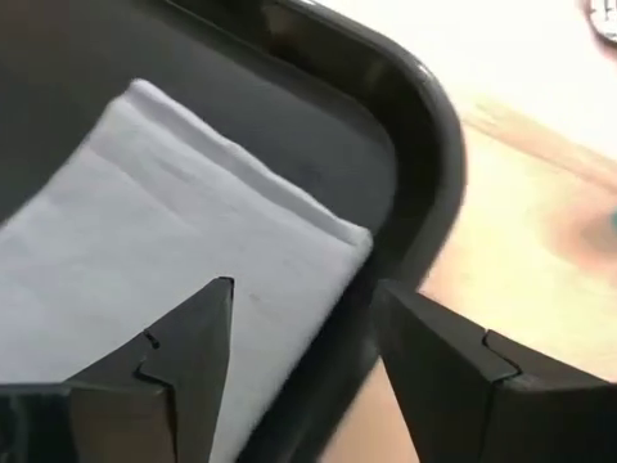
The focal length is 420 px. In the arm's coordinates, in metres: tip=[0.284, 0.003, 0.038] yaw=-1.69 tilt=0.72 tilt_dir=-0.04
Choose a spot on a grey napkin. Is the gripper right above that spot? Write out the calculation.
Grey napkin: pixel (165, 212)
Going straight down, the gripper lands at: (309, 330)
Error right in the image ≈ -0.062 m
Error up in the image ≈ 0.051 m
Image right, in the arm's axes = (cos(yaw), sin(yaw)) = (cos(-1.69), sin(-1.69)) = (-0.119, -0.993)
Image up, in the arm's axes = (-sin(yaw), cos(yaw)) = (0.993, -0.119)
Move = error right * image right + error up * image up = -0.062 * (-0.119, -0.993) + 0.051 * (0.993, -0.119) = (0.058, 0.055) m
Target = tip + move = (0.284, 0.003) + (0.058, 0.055) = (0.342, 0.058) m
Length of the move = sqrt(0.058^2 + 0.055^2) = 0.080 m
Lined up (within 0.02 m)? 0.080 >= 0.02, so no
